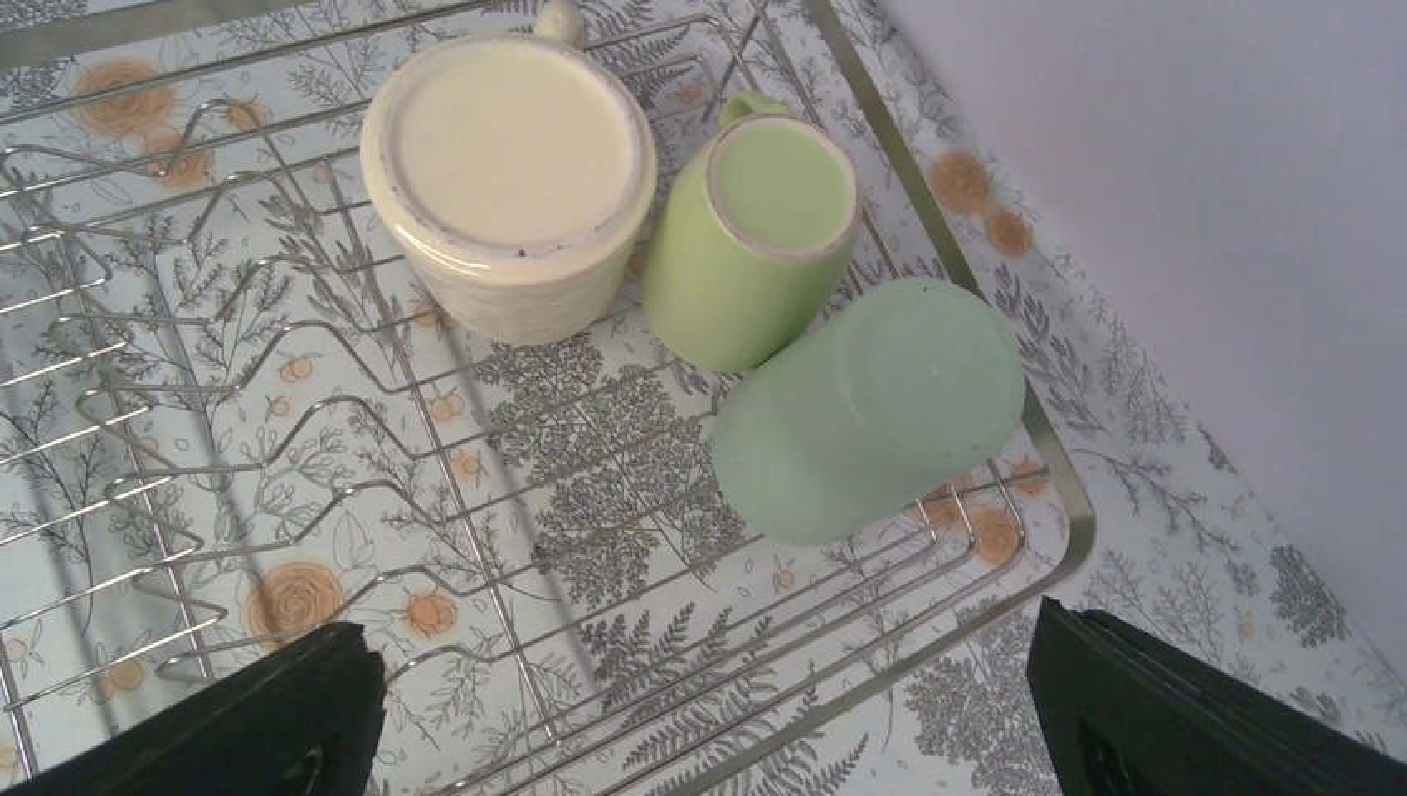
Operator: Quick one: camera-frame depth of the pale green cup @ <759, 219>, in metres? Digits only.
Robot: 0.242
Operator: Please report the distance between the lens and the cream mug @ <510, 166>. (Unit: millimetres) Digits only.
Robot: 247
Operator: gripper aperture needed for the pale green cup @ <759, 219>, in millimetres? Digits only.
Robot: 69
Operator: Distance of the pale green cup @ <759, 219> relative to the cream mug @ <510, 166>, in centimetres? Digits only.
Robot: 8.9
